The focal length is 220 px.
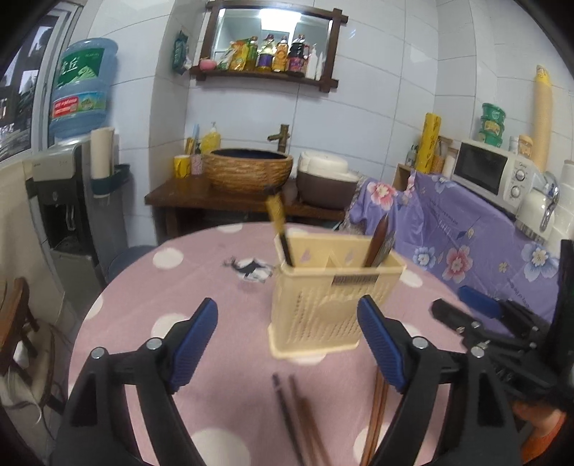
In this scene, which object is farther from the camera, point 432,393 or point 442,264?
point 442,264

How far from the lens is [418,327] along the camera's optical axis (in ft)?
1.103

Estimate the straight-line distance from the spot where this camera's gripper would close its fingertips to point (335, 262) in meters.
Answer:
0.155

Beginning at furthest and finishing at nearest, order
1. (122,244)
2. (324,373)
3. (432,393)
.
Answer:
(122,244), (324,373), (432,393)

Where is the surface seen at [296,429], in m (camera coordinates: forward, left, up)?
(0.179, -0.011, -0.212)

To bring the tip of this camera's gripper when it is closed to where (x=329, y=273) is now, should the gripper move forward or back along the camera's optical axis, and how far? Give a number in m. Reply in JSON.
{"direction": "forward", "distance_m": 0.070}

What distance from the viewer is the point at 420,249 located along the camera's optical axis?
36.00 inches

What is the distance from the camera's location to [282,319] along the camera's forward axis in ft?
0.769

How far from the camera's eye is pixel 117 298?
29.2cm

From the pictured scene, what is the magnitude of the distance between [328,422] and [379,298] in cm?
16.5

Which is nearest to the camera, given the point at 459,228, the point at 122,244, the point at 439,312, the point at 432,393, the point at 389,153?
the point at 432,393

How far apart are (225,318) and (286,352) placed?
11.0cm

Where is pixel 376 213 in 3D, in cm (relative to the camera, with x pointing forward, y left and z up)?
(80.0, -34.5, 10.7)

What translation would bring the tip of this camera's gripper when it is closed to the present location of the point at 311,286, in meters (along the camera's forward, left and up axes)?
(0.077, -0.023, -0.009)

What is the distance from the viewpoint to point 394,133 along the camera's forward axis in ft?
3.633

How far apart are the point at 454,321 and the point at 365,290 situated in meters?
0.109

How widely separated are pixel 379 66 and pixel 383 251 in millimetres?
1267

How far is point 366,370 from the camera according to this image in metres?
0.259

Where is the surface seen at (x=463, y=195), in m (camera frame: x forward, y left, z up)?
(0.709, -0.759, 0.193)

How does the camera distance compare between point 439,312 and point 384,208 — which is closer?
point 439,312

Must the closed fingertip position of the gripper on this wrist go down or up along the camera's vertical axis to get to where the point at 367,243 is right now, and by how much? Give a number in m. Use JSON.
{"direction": "up", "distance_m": 0.031}

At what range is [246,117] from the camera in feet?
3.324

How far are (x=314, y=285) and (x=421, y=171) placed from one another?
1168mm

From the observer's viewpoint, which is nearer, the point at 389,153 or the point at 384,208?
the point at 384,208

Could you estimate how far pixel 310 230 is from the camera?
624 mm

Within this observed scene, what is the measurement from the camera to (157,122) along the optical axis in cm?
68.8

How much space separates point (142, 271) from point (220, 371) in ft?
0.867
